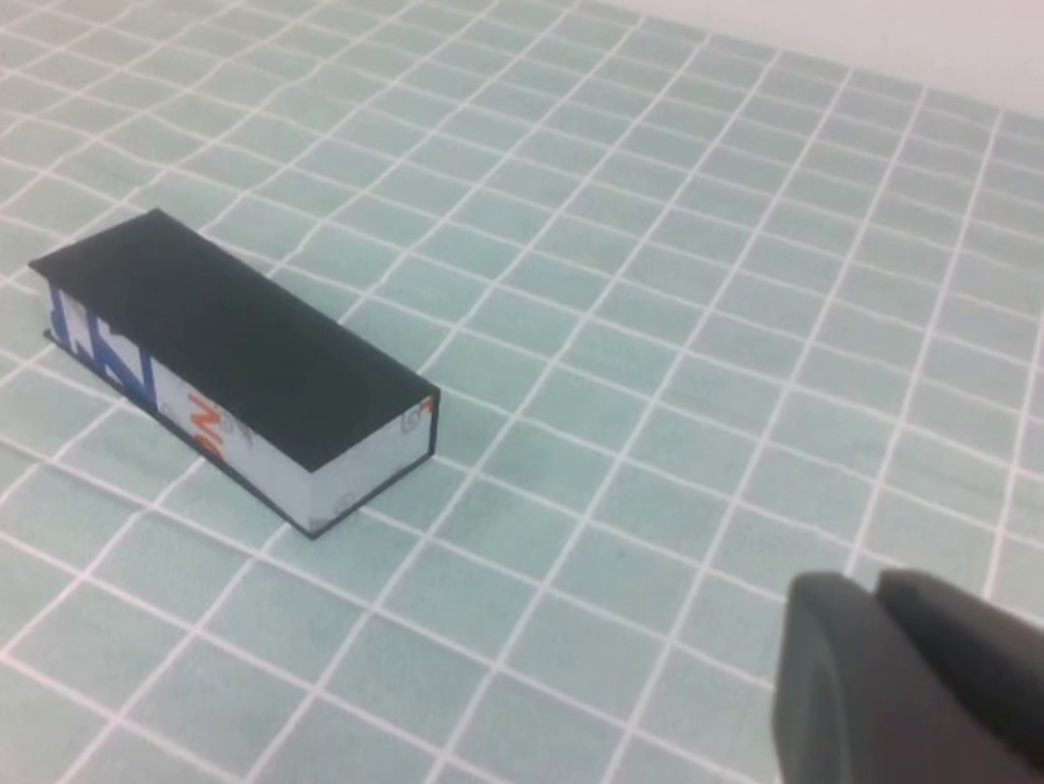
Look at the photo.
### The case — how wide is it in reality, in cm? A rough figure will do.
approx. 7 cm

